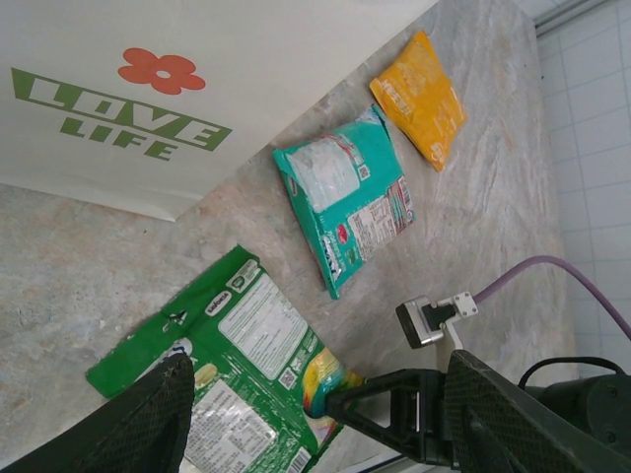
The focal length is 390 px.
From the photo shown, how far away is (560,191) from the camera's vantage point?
0.784 meters

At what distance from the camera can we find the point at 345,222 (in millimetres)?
351

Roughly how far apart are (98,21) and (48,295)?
0.607 ft

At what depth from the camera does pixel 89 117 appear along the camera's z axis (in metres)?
0.151

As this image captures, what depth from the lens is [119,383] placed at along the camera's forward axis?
0.241 metres

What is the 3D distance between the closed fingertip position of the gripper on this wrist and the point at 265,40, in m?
0.092

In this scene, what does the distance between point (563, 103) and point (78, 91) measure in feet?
3.007

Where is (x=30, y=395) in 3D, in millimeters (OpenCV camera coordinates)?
(-161, 89, 217)

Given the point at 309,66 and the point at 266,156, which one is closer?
the point at 309,66

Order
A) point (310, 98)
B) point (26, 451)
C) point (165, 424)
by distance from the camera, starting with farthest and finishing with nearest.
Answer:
point (26, 451) > point (310, 98) > point (165, 424)

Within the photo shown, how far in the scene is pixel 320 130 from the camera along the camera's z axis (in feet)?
1.244

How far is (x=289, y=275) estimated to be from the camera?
13.16 inches

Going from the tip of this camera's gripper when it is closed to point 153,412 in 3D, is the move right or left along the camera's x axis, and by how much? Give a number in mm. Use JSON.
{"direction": "left", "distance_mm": 32}

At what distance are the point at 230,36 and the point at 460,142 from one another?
491 mm

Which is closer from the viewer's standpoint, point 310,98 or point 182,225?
point 310,98

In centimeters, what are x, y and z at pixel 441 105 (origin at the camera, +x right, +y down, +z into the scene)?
(15.5, -16.1, 46.9)

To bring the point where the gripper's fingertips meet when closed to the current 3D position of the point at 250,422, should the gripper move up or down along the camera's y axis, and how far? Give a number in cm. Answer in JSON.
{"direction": "down", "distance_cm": 9.5}

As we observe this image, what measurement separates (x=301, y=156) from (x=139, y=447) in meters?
0.284

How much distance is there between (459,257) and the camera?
0.496 m

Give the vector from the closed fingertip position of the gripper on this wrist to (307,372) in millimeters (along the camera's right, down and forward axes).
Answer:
(-7, 71, 204)

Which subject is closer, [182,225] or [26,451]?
[26,451]

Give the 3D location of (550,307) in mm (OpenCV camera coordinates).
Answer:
(395, 116, 640)

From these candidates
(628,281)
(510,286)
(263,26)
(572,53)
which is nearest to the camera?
(263,26)

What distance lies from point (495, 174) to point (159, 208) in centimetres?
50.9

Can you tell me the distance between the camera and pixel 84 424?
6.2 centimetres

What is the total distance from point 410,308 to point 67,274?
9.99 inches

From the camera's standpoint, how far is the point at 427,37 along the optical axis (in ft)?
1.635
